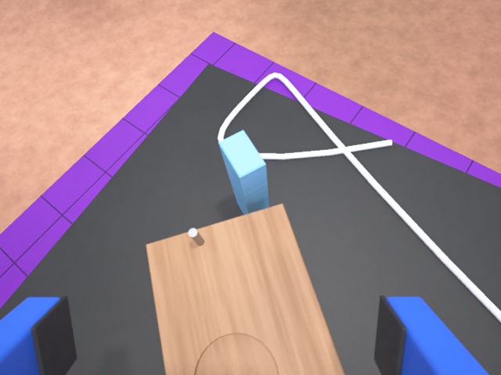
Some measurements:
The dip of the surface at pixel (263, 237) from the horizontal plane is 0°.
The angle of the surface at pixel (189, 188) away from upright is 90°.
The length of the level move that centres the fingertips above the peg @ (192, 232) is 0.050 m.
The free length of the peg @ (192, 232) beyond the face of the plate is 0.018 m.
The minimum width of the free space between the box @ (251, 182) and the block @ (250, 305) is 0.014 m.
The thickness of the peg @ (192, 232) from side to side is 0.004 m.
